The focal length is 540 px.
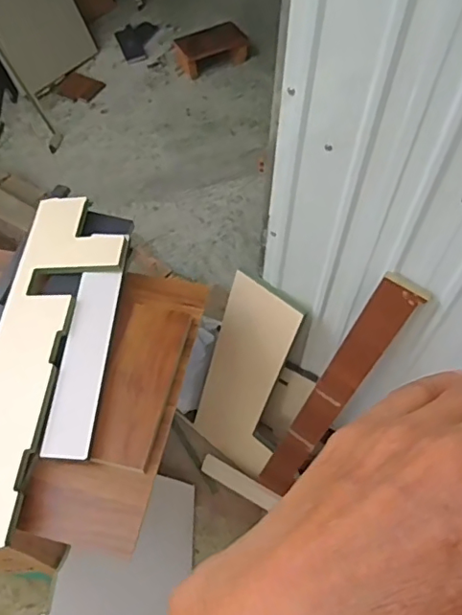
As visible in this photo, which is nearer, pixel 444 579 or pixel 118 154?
pixel 444 579

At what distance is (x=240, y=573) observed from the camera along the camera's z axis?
0.144m

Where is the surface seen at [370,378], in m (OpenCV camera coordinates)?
(0.243, 0.125, 0.956)

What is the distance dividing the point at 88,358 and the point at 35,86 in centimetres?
218.6

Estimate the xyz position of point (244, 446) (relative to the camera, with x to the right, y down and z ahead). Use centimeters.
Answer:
(3.3, 34.0, 131.3)

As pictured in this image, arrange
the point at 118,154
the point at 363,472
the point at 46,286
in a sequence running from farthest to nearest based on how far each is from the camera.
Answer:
the point at 118,154 > the point at 46,286 > the point at 363,472

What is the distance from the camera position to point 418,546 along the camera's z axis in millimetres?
125

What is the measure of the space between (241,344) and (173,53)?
6.576ft

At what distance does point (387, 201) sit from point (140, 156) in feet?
5.839

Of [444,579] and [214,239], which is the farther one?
[214,239]

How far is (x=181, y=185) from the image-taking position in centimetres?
219.8

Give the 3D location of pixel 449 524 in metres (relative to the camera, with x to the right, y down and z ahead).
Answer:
(0.050, 0.049, 0.124)

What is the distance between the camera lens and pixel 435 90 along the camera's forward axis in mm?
594

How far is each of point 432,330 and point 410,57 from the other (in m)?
0.422

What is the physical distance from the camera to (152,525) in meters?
1.178

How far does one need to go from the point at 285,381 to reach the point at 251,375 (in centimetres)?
7.7

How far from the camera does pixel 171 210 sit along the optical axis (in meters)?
2.137

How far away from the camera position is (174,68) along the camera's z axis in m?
2.676

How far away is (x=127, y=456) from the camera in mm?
780

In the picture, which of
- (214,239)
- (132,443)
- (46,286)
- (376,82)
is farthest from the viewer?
(214,239)

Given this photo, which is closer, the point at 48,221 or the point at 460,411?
the point at 460,411

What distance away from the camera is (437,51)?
0.564 meters

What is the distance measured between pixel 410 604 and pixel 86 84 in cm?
284.3
